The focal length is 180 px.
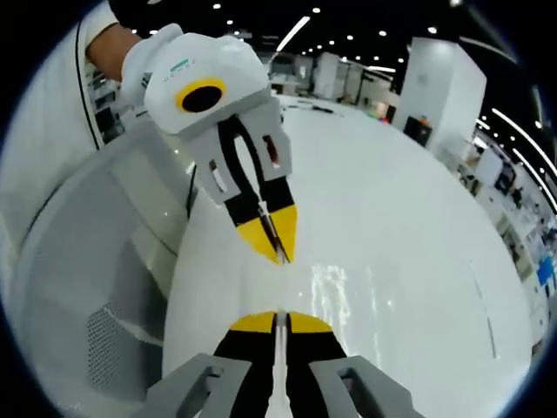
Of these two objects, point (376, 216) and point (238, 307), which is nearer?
point (238, 307)

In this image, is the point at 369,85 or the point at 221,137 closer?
the point at 221,137

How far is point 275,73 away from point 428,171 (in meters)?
5.024

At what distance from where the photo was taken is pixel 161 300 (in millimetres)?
190

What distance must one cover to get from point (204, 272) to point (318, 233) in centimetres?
17.2

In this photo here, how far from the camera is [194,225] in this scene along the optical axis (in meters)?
0.259

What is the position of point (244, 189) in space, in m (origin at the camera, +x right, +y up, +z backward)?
(-0.027, 0.025, -0.142)

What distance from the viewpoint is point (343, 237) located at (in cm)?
27.4

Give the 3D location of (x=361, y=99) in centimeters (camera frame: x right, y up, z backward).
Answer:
(224.2, 330.4, -382.0)

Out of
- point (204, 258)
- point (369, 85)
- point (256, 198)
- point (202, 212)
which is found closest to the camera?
point (256, 198)

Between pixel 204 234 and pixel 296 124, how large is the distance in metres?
0.599

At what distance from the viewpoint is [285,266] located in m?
0.231

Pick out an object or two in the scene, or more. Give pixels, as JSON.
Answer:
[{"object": "chair", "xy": [87, 287]}]

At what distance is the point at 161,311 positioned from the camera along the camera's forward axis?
180 millimetres

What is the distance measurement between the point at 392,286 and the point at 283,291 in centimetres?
15.9

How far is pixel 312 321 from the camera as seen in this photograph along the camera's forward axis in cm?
9.3

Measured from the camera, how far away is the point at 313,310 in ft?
0.631

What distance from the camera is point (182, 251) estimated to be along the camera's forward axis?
22.5cm
